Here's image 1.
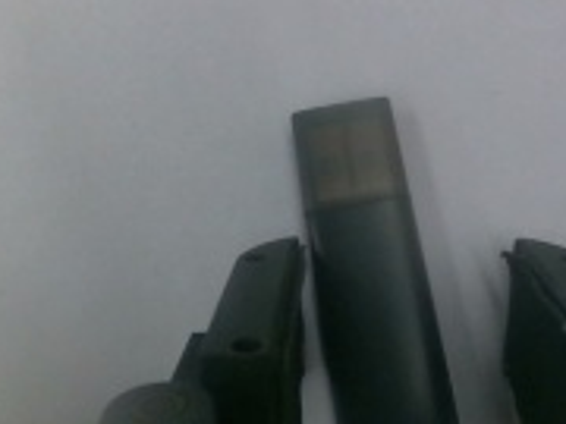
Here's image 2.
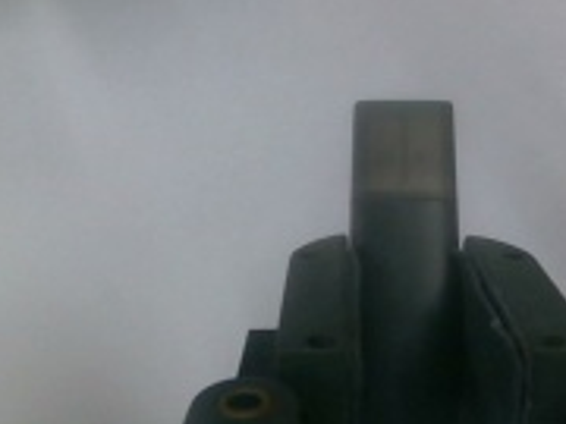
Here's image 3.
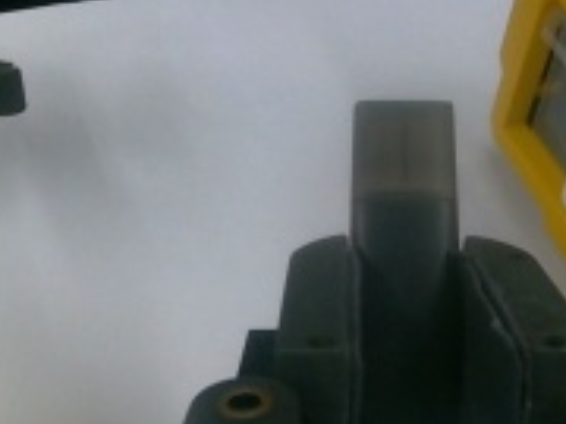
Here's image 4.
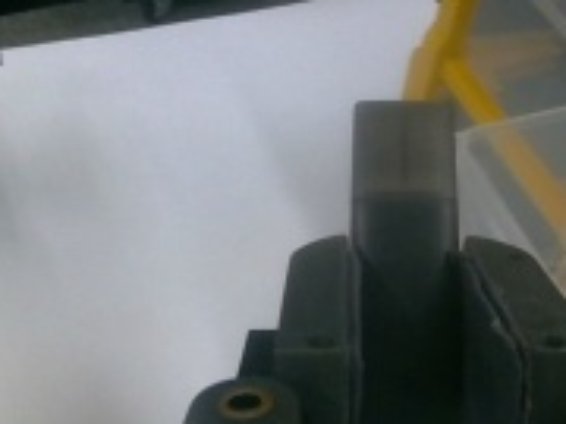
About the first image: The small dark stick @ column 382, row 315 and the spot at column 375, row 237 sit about 1.2 cm from each other.
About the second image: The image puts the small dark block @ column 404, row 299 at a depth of 9.7 cm.
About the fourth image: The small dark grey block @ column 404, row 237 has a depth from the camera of 9.8 cm.
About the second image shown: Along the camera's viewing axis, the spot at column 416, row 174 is 10.1 cm out.
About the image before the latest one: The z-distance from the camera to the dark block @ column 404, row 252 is 9.9 cm.
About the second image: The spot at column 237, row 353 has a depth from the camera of 20.9 cm.
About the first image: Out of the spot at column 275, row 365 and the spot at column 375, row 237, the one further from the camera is the spot at column 375, row 237.
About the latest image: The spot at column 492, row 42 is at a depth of 32.0 cm.
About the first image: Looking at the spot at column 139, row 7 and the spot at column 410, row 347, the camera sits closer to the spot at column 410, row 347.
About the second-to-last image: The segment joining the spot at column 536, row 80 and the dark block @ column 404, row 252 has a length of 29.9 cm.
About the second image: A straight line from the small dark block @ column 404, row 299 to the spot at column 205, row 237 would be 14.5 cm long.
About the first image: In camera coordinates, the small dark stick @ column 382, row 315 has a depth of 10.1 cm.
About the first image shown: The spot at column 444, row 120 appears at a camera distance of 11.1 cm.
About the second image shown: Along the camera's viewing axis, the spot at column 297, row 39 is 28.1 cm out.
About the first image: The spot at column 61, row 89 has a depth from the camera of 12.1 cm.
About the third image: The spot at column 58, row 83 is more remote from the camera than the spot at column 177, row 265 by 9.7 cm.
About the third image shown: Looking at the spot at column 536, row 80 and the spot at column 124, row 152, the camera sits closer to the spot at column 536, row 80.
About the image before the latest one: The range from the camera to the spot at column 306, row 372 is 7.4 cm.
